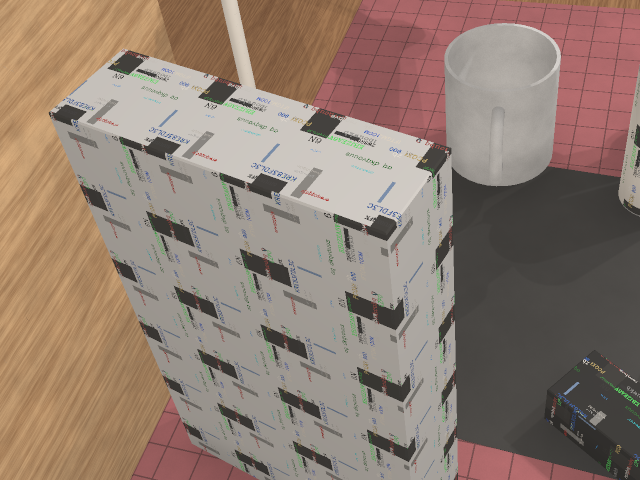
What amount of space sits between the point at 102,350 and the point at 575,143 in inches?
24.45

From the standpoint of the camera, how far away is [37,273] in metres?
0.953

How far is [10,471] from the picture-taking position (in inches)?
37.70

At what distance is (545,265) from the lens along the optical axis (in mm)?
703

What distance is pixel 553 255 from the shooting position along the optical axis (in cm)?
70.9

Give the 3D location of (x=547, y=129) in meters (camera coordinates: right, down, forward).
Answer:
(0.186, -0.090, 0.741)

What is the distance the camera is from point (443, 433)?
1.648ft

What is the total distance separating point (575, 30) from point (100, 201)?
2.006 feet

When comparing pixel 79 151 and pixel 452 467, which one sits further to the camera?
pixel 452 467

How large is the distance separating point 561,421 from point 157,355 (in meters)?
0.265

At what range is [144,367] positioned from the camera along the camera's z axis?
121.9 cm

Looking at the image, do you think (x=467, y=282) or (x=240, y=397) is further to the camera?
(x=467, y=282)

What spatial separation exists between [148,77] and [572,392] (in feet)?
1.108

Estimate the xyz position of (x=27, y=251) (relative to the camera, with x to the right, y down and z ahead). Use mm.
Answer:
(-301, 12, 931)

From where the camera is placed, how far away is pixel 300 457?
539mm

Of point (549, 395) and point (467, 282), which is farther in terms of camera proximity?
point (467, 282)

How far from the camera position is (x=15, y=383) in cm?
94.4

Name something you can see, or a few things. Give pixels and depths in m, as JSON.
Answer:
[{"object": "box", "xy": [277, 269], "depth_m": 0.401}]
